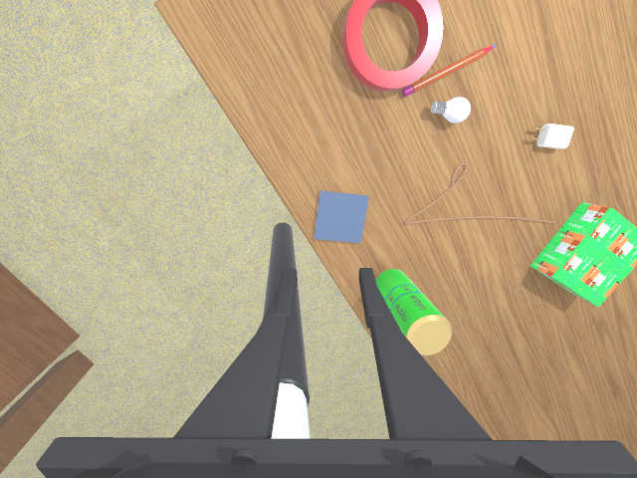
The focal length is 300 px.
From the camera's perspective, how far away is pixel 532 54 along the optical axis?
37.8cm

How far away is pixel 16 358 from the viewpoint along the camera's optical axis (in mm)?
1157

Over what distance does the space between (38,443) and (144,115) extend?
1.83 m

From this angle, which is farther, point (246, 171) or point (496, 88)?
point (246, 171)

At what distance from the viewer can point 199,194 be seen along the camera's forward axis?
1.30m

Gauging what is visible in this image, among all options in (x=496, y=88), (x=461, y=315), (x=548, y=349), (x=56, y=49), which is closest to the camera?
(x=496, y=88)

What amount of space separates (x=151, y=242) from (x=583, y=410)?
151.4 cm

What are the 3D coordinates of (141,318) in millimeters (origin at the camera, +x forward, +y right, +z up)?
(1448, -856, -383)

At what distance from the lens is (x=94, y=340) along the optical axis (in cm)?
145.5

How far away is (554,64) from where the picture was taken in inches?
15.15

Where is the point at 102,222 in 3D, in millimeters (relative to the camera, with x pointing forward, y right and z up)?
(1292, -936, 71)

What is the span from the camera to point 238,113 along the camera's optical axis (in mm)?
361

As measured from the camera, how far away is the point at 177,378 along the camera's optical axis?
1.58 meters

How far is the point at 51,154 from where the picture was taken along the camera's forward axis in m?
1.19

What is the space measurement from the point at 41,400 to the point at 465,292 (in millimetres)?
1643

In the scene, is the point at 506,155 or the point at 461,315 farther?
the point at 461,315

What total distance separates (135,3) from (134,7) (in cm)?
1.3
